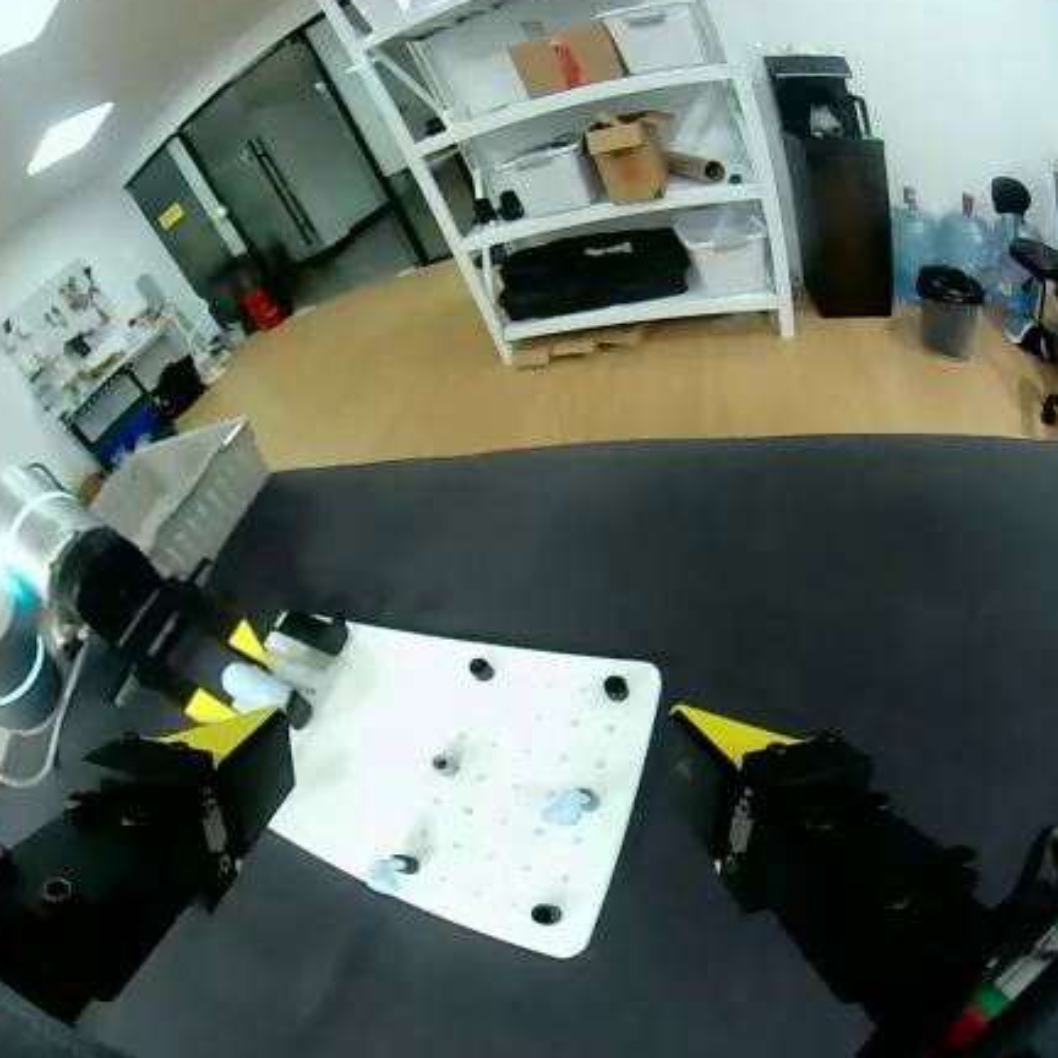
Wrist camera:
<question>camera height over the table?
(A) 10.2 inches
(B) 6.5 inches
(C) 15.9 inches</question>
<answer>(A)</answer>
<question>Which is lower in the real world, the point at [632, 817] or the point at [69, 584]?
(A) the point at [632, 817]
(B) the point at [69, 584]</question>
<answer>(A)</answer>
